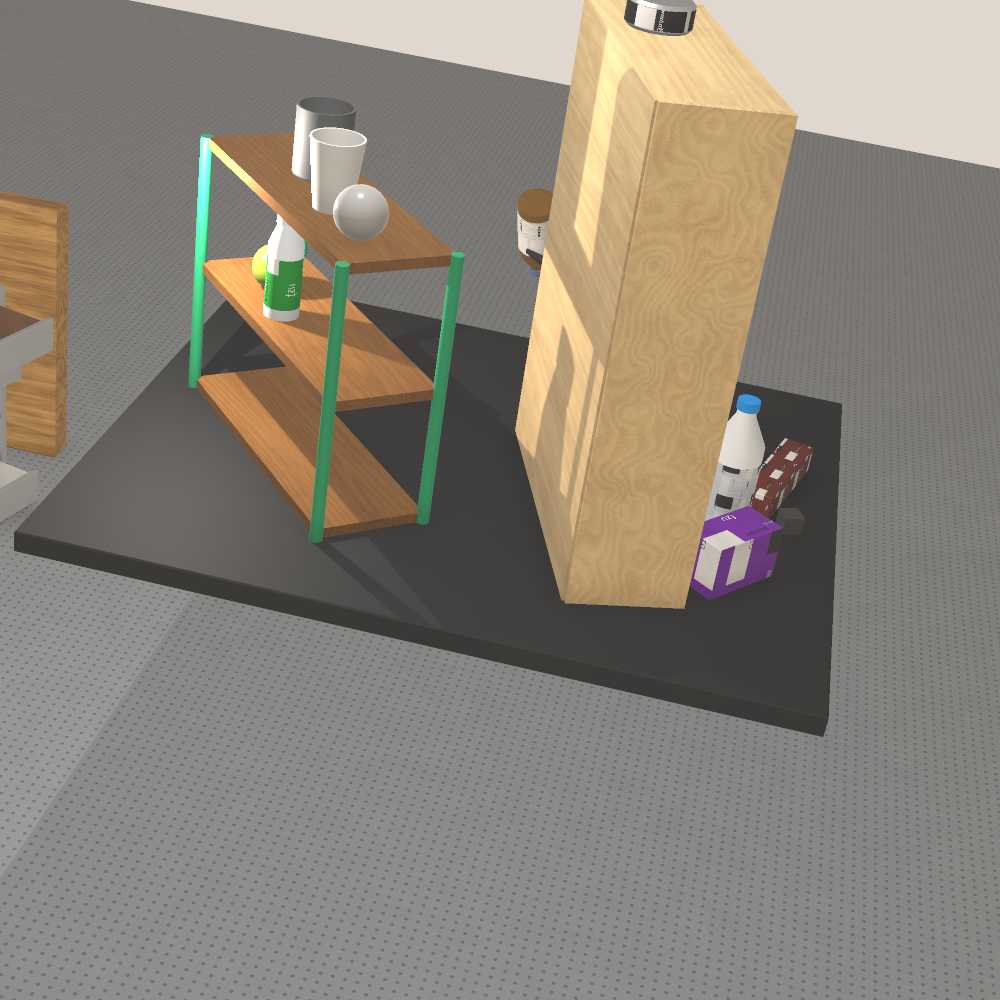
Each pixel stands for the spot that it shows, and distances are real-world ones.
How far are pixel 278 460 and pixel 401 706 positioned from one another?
3.001ft

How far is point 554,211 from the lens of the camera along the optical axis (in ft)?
7.469

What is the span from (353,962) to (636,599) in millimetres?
803

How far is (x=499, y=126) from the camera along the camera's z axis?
6113mm

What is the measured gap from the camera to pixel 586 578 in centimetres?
207.6

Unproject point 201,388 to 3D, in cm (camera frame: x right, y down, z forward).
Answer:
(-43.1, -16.1, 243.2)

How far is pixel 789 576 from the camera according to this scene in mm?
2222

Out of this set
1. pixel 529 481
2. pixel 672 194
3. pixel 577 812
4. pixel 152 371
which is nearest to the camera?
pixel 672 194

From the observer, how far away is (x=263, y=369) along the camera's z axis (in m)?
2.501

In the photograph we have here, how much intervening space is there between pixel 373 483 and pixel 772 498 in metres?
0.549

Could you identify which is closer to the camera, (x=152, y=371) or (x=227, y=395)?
(x=227, y=395)

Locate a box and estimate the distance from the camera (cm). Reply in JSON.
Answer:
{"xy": [780, 475], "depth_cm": 238.0}

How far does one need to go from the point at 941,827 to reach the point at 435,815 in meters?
0.906

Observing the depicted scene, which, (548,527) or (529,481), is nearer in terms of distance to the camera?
(548,527)

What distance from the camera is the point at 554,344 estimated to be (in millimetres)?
2226

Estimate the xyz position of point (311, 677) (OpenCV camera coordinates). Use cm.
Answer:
(-34.8, 32.8, 310.9)

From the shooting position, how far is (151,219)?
4903 millimetres

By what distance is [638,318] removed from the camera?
190.2cm
